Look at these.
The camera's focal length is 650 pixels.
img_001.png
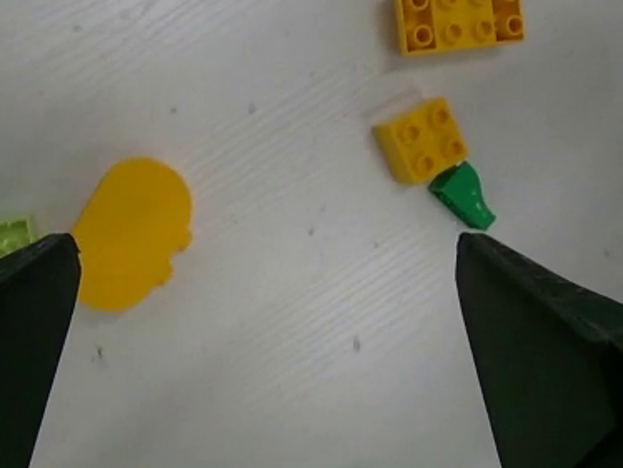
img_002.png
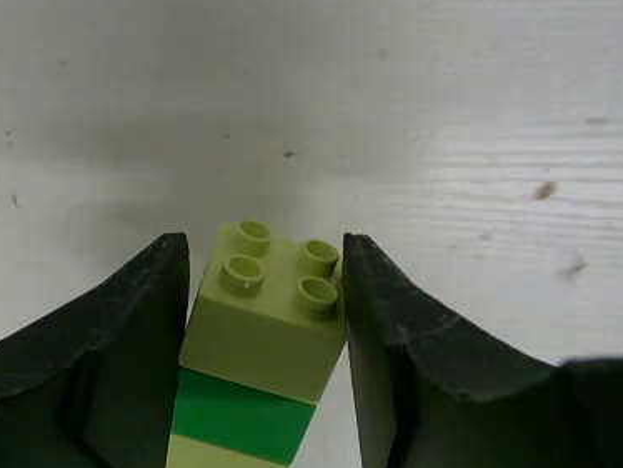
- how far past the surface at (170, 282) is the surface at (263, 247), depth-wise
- ~2.3 cm
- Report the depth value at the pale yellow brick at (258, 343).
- ~13.5 cm
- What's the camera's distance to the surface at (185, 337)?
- ~13.5 cm
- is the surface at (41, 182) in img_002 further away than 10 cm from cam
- yes
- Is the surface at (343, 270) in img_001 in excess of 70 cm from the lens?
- no
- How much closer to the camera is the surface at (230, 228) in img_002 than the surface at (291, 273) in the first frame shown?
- 15.7 cm
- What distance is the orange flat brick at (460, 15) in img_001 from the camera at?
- ~29.6 cm
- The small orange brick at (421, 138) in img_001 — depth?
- ~29.8 cm
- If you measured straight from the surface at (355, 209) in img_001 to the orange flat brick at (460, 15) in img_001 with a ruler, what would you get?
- ~10.2 cm
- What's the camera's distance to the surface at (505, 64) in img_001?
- ~32.6 cm
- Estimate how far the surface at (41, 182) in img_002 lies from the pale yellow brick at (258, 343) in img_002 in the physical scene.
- ~9.5 cm
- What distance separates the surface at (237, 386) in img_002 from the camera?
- ~14.1 cm
